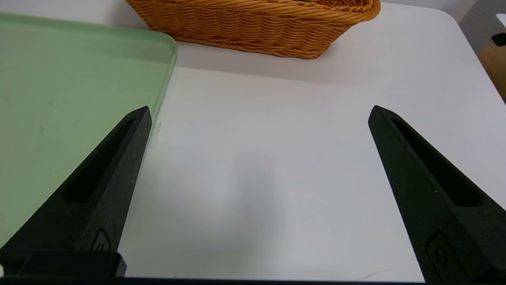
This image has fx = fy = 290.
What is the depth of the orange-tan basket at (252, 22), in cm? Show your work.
True size: about 25.9 cm
Edges: (137, 12), (378, 12)
Apparent size = 378 - 137 = 241 px
Depth = focal length * true size / apparent size = 290 * 25.9 / 241 = 31.2 cm
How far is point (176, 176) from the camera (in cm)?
26.0
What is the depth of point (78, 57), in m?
0.341
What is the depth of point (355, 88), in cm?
34.8
